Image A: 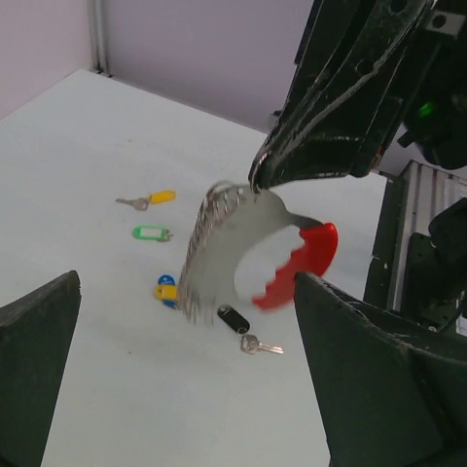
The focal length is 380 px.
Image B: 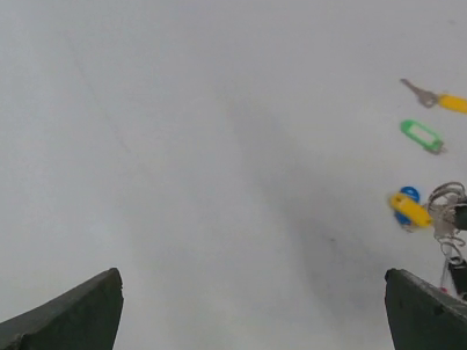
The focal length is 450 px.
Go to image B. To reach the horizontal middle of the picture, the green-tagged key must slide left.
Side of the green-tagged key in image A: left.
